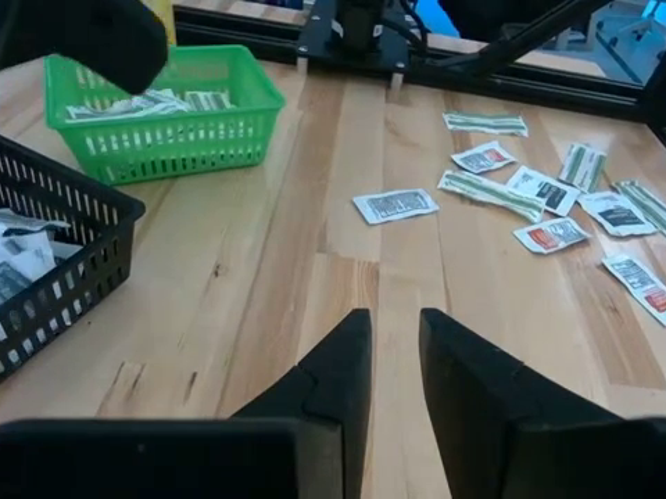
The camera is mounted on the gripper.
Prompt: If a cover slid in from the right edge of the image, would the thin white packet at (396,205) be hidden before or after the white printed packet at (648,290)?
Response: after

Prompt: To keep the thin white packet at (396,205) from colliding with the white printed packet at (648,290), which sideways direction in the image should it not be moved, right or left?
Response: right

